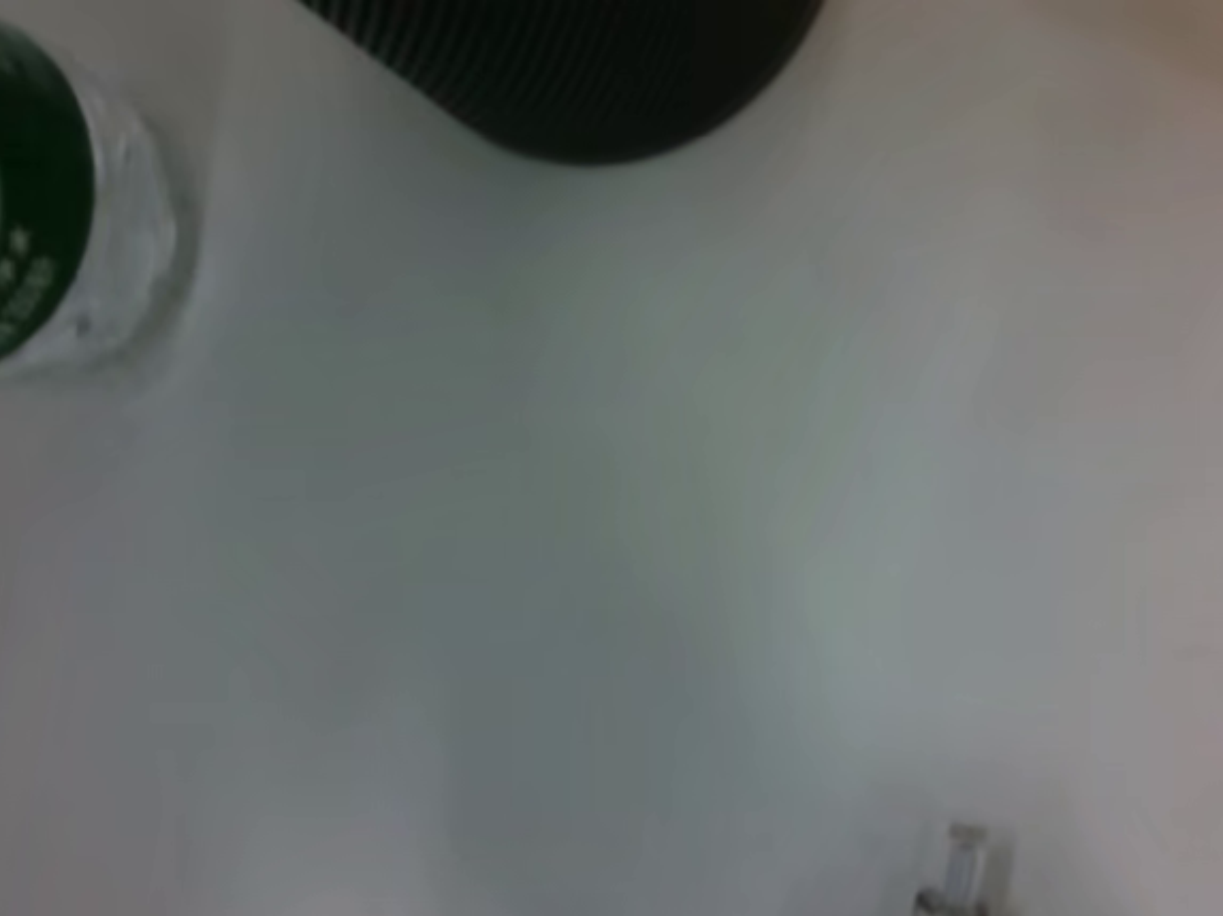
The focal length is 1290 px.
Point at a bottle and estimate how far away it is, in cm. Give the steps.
Pixel: (60, 223)
Opposite edges: (61, 60), (61, 370)
Size in the image = 370 - 60 = 310 px
Actual size: about 4.9 cm
Depth = focal length * actual size / size in the image = 1290 * 4.9 / 310 = 20.4 cm
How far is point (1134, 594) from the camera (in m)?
0.193
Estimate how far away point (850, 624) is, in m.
0.203
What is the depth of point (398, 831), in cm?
22.3
